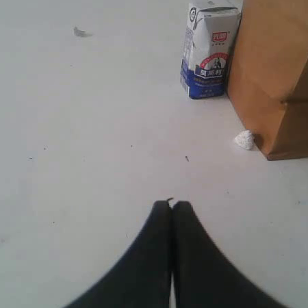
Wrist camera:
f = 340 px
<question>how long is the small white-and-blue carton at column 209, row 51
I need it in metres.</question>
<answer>0.106 metres</answer>
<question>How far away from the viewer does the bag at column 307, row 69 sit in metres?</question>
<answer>0.271 metres</answer>
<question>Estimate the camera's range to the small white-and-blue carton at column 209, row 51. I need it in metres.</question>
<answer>0.351 metres</answer>
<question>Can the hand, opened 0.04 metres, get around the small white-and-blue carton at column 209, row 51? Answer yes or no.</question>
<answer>no</answer>
